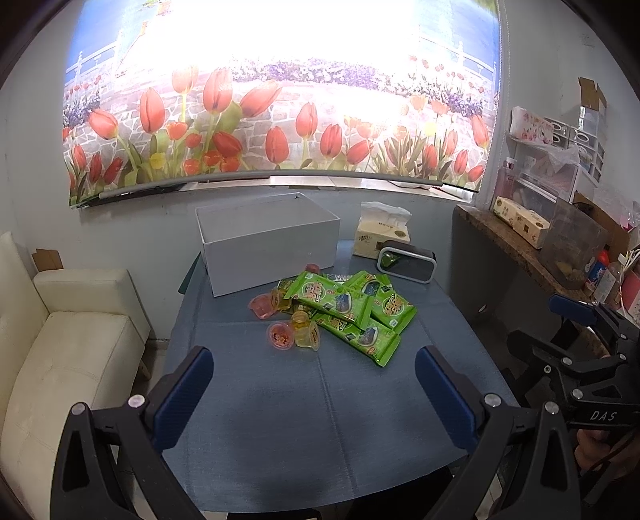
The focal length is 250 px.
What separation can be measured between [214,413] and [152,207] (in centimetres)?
65.2

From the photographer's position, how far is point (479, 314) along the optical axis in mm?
1239

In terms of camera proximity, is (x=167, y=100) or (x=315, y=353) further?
(x=167, y=100)

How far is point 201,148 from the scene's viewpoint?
53.0cm

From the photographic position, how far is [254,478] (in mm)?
211

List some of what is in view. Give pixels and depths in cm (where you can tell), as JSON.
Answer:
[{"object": "tissue box", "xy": [382, 238], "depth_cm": 58.2}, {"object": "blue table", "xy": [320, 408], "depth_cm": 30.0}, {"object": "cream sofa", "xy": [60, 344]}, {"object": "open white box", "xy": [268, 244], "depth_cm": 45.8}, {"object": "cluttered wooden shelf", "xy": [532, 248]}, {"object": "black clock", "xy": [406, 264], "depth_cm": 54.3}]

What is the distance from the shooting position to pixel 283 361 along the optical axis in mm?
360

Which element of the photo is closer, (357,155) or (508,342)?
(508,342)

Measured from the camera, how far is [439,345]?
15.67 inches

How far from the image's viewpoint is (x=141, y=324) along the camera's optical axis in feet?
2.676

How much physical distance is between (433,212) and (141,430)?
92.5 cm

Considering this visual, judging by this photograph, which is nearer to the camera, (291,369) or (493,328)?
(291,369)

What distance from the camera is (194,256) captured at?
75.3cm

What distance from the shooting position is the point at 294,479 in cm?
21.7

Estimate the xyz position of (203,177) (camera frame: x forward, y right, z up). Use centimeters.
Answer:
(56.9, -29.9, 26.4)

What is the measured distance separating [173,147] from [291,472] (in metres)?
0.730

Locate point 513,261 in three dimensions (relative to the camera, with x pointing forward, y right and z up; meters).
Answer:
(1.036, 1.082, 0.079)

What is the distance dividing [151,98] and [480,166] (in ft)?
3.530
